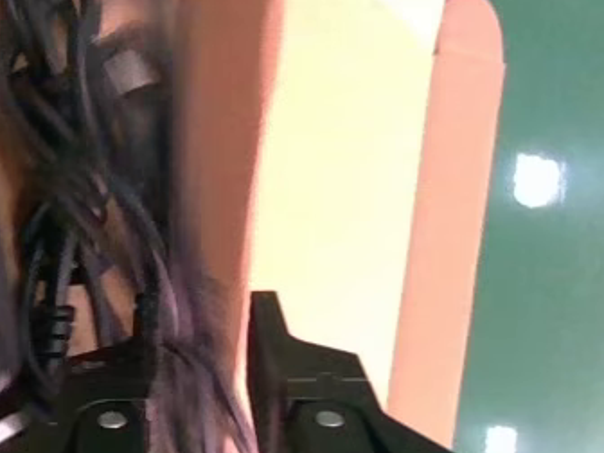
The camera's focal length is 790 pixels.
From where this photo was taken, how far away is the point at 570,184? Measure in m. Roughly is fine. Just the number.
0.55
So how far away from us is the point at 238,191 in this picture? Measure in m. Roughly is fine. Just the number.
0.29
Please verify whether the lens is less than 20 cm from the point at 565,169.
nope
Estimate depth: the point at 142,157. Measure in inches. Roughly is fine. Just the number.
12
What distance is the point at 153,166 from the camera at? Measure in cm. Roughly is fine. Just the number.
31
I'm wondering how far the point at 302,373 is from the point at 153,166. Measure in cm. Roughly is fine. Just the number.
20
